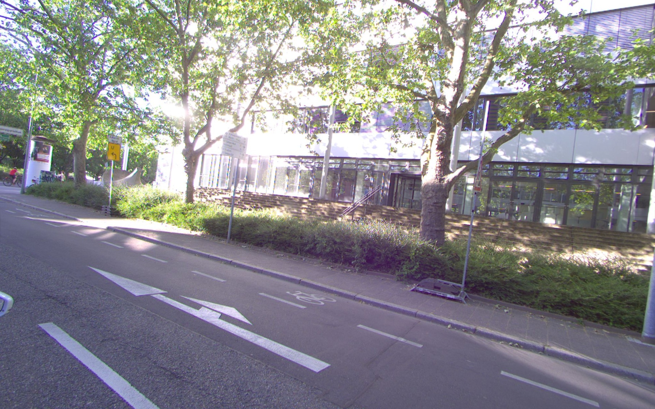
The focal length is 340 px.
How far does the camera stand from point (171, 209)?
13465 millimetres

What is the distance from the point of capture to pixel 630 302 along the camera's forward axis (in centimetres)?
642

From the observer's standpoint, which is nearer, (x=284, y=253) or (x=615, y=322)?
(x=615, y=322)

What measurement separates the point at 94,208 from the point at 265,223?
11.1 metres

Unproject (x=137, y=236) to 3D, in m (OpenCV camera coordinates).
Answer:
(-6.23, 0.72, 10.98)

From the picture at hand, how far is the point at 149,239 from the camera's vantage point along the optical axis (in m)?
10.6

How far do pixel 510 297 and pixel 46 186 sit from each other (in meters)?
25.0

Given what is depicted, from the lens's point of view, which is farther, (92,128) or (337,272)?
(92,128)

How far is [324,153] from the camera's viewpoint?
67.1 ft

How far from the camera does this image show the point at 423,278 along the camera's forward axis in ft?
26.8

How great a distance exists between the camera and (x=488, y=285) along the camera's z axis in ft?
24.1

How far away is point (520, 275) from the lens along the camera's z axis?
7.44 m

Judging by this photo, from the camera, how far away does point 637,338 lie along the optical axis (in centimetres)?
593

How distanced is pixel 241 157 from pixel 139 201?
21.3ft

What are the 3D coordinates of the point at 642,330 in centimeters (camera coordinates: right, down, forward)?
(562, 202, 604)

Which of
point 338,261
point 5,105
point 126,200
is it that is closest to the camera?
point 338,261

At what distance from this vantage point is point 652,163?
15.6 meters

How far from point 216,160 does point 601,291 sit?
30.7 metres

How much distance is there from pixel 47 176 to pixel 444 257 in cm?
2662

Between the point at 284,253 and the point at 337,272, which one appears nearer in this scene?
the point at 337,272

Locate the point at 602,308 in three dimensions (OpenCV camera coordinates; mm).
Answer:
(5211, 1751, 6414)

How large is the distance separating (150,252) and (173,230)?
425cm

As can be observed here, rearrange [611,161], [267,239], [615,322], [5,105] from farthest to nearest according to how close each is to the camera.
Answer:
[5,105]
[611,161]
[267,239]
[615,322]
